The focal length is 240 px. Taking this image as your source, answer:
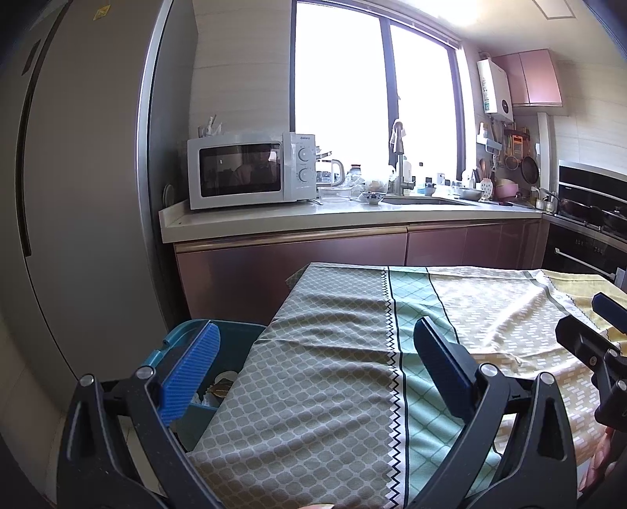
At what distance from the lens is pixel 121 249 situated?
1.422ft

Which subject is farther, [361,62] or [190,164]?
[361,62]

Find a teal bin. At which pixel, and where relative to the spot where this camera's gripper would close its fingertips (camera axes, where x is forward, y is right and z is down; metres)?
(235,333), offset (0.265, -0.143, 0.107)

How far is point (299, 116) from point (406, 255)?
96.0 cm

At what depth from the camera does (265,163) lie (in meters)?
0.754

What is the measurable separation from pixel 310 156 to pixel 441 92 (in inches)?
58.59

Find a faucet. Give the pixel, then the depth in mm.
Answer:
(399, 164), 1242 mm

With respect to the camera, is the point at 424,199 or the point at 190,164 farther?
the point at 424,199

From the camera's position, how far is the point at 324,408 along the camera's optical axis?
186 millimetres

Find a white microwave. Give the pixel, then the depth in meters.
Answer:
(243, 170), 0.748 meters

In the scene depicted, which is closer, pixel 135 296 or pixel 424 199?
pixel 135 296

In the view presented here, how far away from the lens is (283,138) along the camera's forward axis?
0.731 meters

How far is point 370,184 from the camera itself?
3.982ft

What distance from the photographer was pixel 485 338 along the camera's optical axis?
25.6 centimetres

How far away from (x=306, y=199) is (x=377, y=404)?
2.448 feet

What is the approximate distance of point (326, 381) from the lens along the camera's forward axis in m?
0.220

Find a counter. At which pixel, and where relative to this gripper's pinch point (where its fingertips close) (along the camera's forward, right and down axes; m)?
(353, 219), offset (0.568, 0.107, -0.133)

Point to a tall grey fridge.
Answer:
[78,195]

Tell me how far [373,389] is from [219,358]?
1.067ft

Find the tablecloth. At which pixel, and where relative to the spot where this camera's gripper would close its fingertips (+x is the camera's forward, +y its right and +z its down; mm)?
(333, 352), offset (130, 20, 79)

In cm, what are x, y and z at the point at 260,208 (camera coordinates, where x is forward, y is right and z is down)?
(76.6, -18.3, -14.4)

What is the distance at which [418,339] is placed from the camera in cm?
10.3

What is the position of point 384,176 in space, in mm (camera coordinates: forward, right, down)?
(1218, 362, -409)
